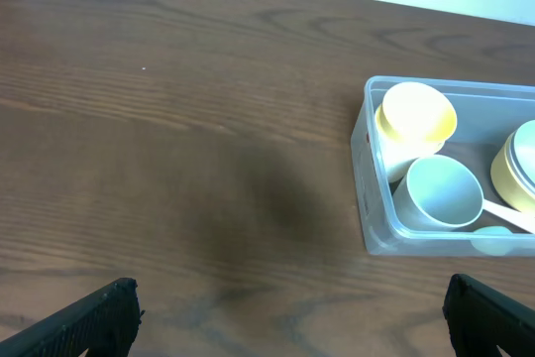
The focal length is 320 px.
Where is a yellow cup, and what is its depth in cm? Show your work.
Position in the image: (418, 117)
Endpoints: (381, 111), (455, 113)
Size in the image = sqrt((455 - 381)^2 + (113 - 111)^2) = 74 px
True size: about 7.7 cm
Distance = focal length * true size / size in the image = 320 * 7.7 / 74 = 33.3 cm
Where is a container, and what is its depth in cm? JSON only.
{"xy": [493, 105], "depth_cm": 39.2}
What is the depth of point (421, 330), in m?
0.33
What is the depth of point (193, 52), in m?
0.47
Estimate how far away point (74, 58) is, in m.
0.44
